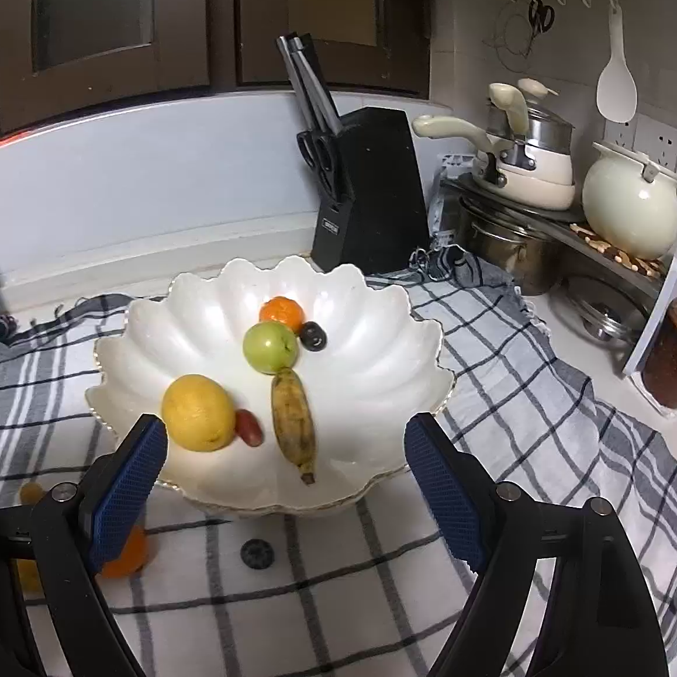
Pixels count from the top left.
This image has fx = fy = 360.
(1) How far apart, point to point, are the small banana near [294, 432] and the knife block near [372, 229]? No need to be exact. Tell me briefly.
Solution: They're about 306 mm apart.
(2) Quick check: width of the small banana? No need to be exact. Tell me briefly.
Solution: I'd put it at 28 mm.
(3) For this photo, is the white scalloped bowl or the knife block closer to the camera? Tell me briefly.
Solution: The white scalloped bowl is the nearer one.
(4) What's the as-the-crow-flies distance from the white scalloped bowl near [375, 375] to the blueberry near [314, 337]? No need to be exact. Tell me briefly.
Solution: About 70 mm, straight-line.
